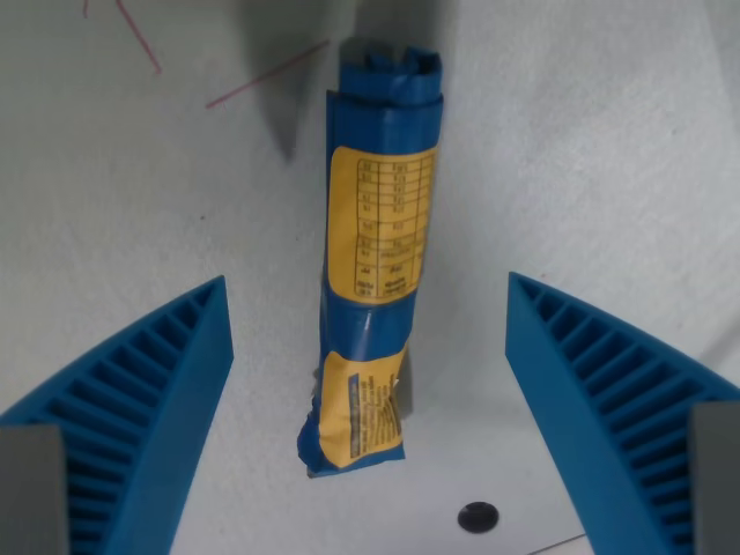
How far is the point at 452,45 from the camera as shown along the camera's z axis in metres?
0.222

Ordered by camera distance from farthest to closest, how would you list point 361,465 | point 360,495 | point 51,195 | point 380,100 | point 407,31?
point 360,495 > point 361,465 > point 51,195 > point 407,31 > point 380,100

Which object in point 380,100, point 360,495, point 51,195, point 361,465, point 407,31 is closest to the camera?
point 380,100

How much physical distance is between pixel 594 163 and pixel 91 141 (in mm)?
169

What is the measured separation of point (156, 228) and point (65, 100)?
50 millimetres

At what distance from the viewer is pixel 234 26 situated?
218 mm

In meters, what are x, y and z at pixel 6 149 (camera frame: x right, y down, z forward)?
(-0.121, -0.045, 0.232)

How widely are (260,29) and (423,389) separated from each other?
5.82 inches

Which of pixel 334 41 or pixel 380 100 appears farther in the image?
pixel 334 41

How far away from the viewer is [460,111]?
0.760 ft

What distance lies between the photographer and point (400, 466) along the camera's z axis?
30.0 cm

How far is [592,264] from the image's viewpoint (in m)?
0.258

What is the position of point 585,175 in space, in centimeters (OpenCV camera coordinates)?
(7.3, -3.8, 24.3)

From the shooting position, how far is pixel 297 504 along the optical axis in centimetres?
30.6

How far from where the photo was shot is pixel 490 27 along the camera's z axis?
0.220 meters

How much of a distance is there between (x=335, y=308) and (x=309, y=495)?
11.3cm

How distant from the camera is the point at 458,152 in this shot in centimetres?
23.8

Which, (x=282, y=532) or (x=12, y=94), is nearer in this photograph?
(x=12, y=94)

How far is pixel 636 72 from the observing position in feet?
0.746

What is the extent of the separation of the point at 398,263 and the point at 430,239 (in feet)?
0.122

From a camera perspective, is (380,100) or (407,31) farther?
(407,31)

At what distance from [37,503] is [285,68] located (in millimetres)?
168

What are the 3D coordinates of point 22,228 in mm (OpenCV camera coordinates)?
(-122, -20, 245)
